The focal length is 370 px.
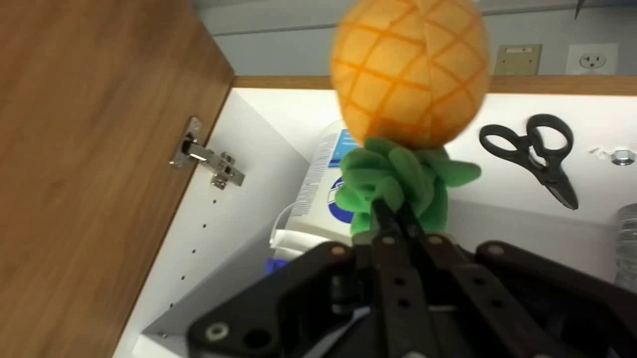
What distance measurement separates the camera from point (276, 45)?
38.77 inches

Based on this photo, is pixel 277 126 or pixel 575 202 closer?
pixel 575 202

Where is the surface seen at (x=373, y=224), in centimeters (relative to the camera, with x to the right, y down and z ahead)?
(2.2, 1.9, 15.2)

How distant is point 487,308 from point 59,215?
28.3cm

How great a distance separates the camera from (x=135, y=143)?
312 millimetres

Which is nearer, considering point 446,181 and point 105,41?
point 446,181

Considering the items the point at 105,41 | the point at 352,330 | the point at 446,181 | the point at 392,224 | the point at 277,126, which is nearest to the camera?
the point at 352,330

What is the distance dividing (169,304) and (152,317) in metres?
0.024

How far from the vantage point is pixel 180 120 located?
14.20 inches

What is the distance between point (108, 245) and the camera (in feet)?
1.000

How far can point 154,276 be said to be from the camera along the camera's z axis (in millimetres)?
365

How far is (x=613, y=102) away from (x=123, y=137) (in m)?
0.378

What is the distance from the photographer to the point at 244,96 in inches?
17.61

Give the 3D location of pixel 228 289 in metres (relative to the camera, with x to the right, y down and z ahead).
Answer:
(-0.118, 0.143, 0.471)

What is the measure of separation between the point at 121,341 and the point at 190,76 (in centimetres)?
25.9

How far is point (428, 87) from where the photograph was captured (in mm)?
163

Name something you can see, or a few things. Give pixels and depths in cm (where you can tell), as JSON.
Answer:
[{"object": "white container", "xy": [318, 199], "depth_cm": 38.9}, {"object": "cabinet", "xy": [254, 144], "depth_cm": 48.3}, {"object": "clear bottle", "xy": [628, 243]}, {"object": "pineapple plush toy", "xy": [410, 74]}]

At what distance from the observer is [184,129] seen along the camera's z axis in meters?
0.368
